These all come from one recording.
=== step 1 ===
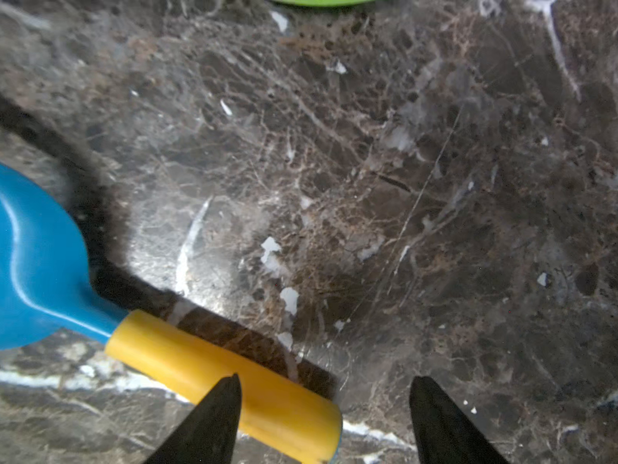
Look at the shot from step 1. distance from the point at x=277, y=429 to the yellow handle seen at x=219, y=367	1.3 inches
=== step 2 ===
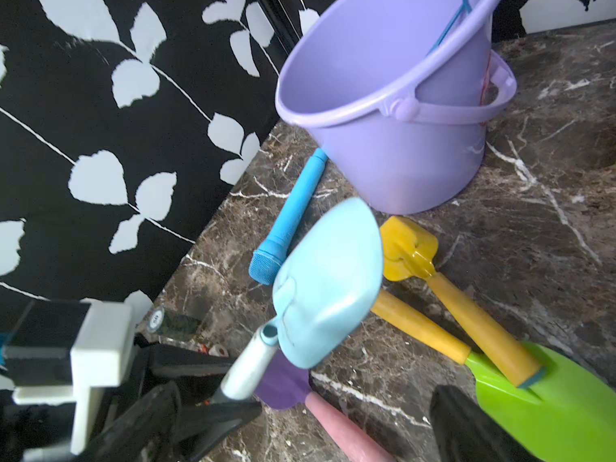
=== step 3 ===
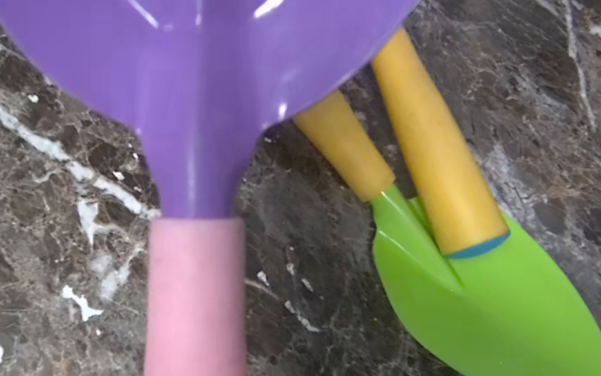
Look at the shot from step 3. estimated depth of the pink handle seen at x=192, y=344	2.6 inches
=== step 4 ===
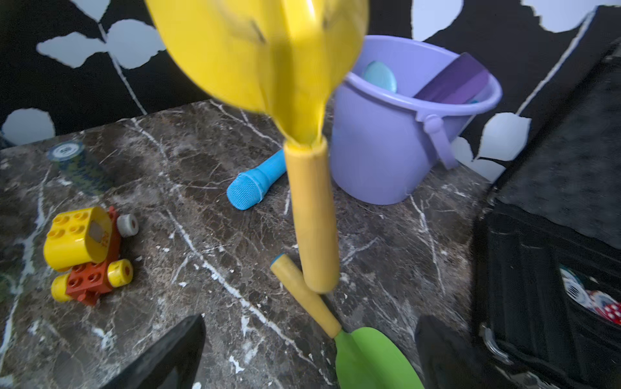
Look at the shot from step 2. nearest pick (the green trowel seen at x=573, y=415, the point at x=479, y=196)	The green trowel seen at x=573, y=415
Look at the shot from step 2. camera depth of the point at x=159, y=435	3.2 inches
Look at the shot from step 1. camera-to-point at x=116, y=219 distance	4.5 inches
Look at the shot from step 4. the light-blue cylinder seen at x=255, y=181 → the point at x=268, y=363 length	8.1 inches
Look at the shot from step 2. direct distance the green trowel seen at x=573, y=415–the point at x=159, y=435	10.4 inches
